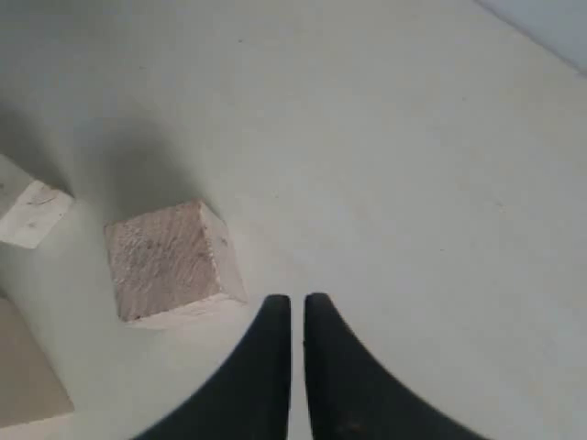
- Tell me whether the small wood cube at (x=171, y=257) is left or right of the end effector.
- left
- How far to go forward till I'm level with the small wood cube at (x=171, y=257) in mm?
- 94 millimetres
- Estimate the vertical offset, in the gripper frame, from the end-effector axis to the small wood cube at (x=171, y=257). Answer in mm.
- down: 26 millimetres
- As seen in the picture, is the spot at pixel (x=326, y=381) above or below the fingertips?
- below
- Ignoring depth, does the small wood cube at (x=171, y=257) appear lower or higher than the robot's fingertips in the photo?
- higher
